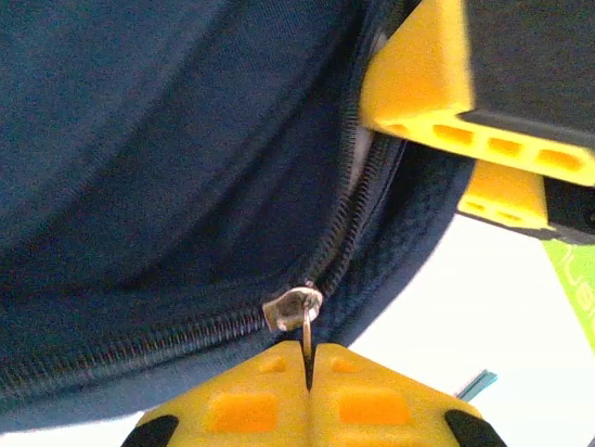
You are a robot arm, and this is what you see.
Input: For the spot at column 538, row 237 and the spot at column 579, row 40, how much farther from the camera is the first? [cm] Digits only.
Output: 6.8
Input: Would you say the spot at column 577, row 55 lies more than 13 cm from where the camera is? Yes or no?
Output: no
Input: Distance of the spot at column 241, row 378 from the lens? [cm] Digits only.
Output: 7.6
Input: nearer the camera? the spot at column 533, row 216 or the spot at column 288, row 311
Output: spot at column 288, row 311
Input: Tell me the distance from the viewpoint to the spot at column 115, row 371. [cm] Digits only.
Output: 10.7
